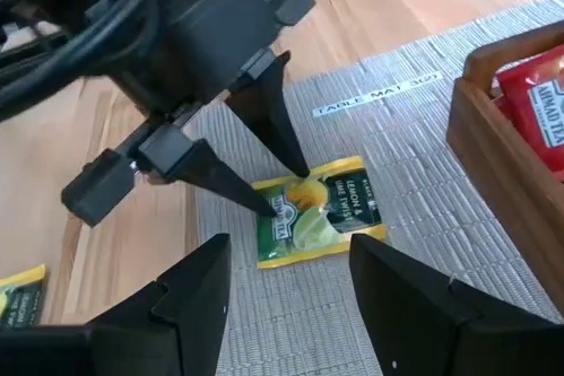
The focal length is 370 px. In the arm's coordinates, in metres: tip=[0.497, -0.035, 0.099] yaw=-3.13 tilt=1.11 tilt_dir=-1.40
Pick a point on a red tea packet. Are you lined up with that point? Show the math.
Red tea packet: at (561, 87)
Spot straight below the gripper: (345, 348)
Offset right in the picture: about 0.122 m
Offset up in the picture: about 0.089 m
Picture right, in the arm's axes = (cos(yaw), sin(yaw)) = (cos(-3.13), sin(-3.13)) = (-1.000, -0.012)
Picture up, in the arm's axes = (-sin(yaw), cos(yaw)) = (0.012, -1.000)
Move = offset right * picture right + offset up * picture up = 0.122 * (-1.000, -0.012) + 0.089 * (0.012, -1.000) = (-0.121, -0.090) m
New position = tip + move = (0.497, -0.035) + (-0.121, -0.090) = (0.376, -0.125) m
Length of the move = sqrt((-0.121)^2 + (-0.090)^2) = 0.151 m
Lined up (within 0.02 m)? 0.151 >= 0.02, so no
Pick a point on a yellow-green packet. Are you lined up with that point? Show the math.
Yellow-green packet: at (324, 204)
Spot straight below the gripper: (345, 348)
Offset right in the picture: about 0.001 m
Offset up in the picture: about 0.083 m
Picture right, in the arm's axes = (cos(yaw), sin(yaw)) = (cos(-3.13), sin(-3.13)) = (-1.000, -0.012)
Picture up, in the arm's axes = (-sin(yaw), cos(yaw)) = (0.012, -1.000)
Move = offset right * picture right + offset up * picture up = 0.001 * (-1.000, -0.012) + 0.083 * (0.012, -1.000) = (0.000, -0.083) m
New position = tip + move = (0.497, -0.035) + (0.000, -0.083) = (0.497, -0.118) m
Length of the move = sqrt(0.000^2 + (-0.083)^2) = 0.083 m
Lined up (within 0.02 m)? 0.083 >= 0.02, so no
